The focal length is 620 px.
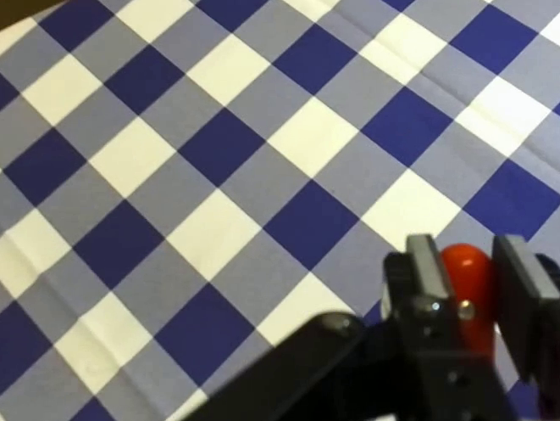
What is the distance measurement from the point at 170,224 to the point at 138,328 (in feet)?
0.22

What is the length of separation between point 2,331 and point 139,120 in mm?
159

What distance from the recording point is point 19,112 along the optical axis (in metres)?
0.47

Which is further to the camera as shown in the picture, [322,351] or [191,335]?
[191,335]

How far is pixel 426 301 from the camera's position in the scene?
0.13 meters

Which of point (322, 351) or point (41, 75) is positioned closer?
point (322, 351)

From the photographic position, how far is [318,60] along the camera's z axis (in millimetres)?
429

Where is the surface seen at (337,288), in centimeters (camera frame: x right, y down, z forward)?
(3.4, 4.5, 35.7)

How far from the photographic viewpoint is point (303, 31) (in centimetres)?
44.1

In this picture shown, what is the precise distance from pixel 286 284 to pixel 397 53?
17.6 cm

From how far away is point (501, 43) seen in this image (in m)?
0.40

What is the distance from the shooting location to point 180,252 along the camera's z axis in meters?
0.39

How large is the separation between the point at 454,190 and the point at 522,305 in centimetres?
24.0

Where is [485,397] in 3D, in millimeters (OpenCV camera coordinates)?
(31, 28, 90)

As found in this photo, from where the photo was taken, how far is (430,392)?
3.68 inches

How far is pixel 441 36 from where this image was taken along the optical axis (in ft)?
1.36

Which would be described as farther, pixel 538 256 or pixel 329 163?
pixel 329 163

